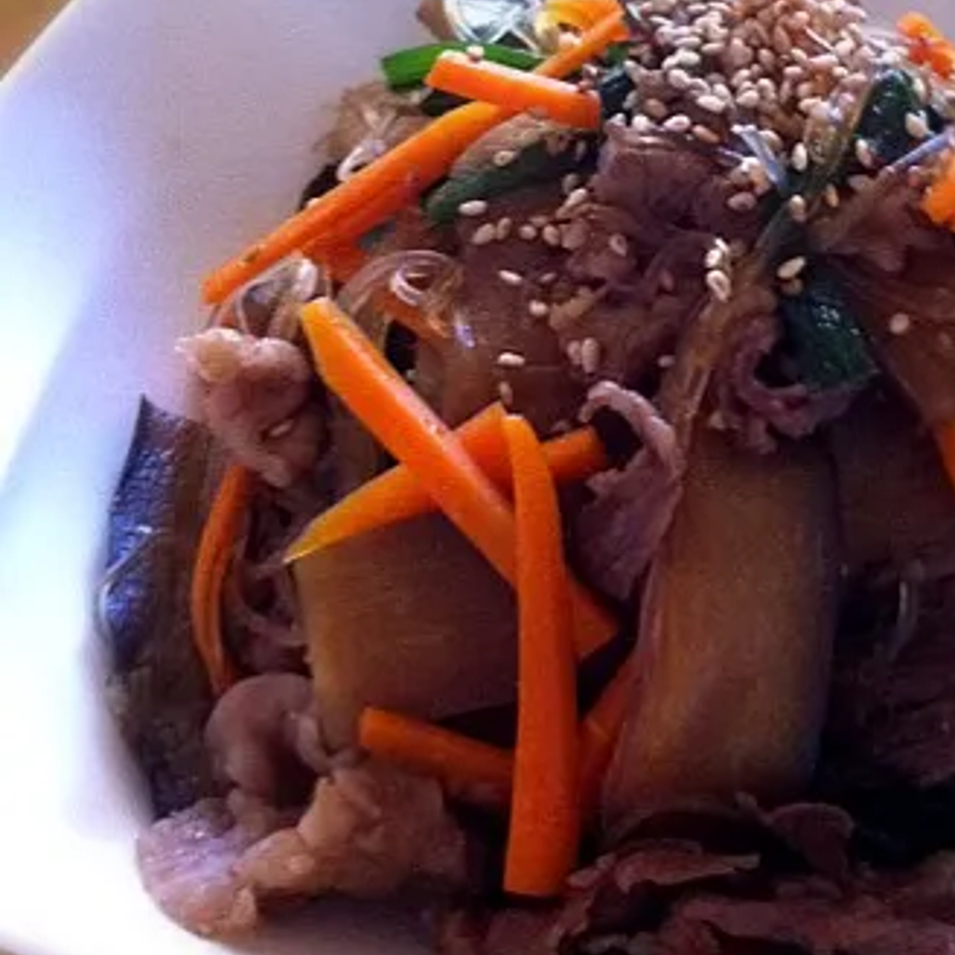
Operator: What depth does the camera see the eggplant piece at <732, 636> at?
Robot: 30.6cm
Operator: Pick the farther one: the julienned carrot at <540, 685> or the green onion piece at <432, 50>.
Robot: the green onion piece
Operator: In three-dimensional space, how far apart are the green onion piece at <432, 50> and the eggplant piece at <732, 636>?
Robot: 9.3cm
